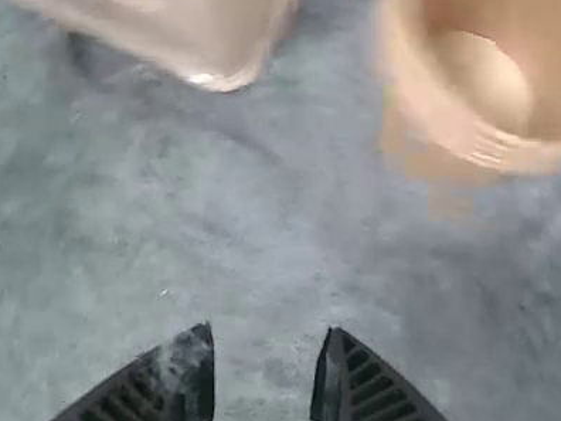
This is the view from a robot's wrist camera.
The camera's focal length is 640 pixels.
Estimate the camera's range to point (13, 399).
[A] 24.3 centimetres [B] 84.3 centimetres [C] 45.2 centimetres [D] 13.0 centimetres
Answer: [A]
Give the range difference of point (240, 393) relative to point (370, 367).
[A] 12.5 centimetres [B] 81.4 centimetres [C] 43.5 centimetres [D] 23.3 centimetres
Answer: [A]
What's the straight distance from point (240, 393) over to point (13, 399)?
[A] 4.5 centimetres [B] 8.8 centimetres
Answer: [B]
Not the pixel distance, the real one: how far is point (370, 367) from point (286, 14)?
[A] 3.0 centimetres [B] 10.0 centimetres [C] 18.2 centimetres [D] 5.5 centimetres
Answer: [C]
